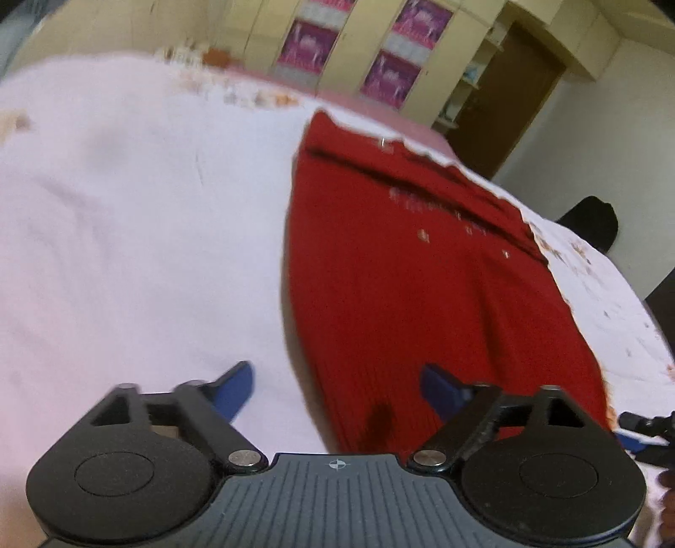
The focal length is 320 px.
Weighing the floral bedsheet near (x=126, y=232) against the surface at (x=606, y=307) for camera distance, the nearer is the floral bedsheet near (x=126, y=232).
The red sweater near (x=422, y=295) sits twenty-four centimetres from the camera.
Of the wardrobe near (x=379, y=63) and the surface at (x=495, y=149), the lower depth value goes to the wardrobe near (x=379, y=63).
